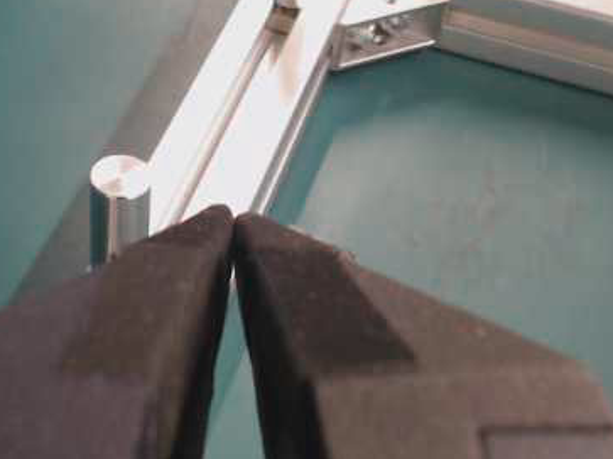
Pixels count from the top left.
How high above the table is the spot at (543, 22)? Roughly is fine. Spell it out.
nineteen millimetres
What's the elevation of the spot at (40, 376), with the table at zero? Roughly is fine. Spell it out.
one hundred sixty-nine millimetres
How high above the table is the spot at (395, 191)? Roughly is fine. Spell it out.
zero millimetres
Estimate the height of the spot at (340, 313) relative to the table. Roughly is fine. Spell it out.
one hundred sixty-four millimetres
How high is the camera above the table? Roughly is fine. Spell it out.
two hundred twenty-eight millimetres
